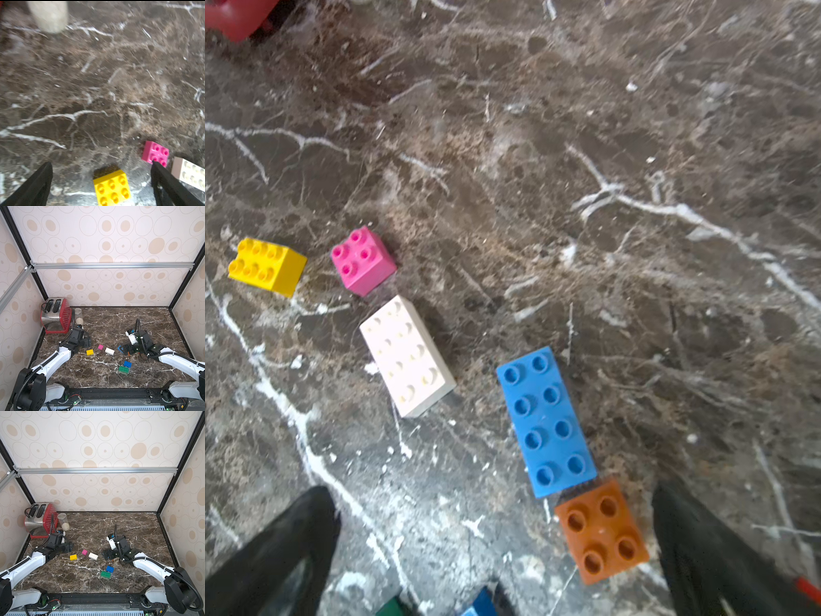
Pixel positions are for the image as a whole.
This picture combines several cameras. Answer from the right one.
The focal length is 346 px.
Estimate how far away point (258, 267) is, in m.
0.26
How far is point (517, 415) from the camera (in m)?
0.18
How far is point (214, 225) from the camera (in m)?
0.32
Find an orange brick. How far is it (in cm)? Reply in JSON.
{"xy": [601, 531], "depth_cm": 15.7}
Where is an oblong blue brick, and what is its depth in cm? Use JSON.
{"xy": [545, 422], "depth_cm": 17.7}
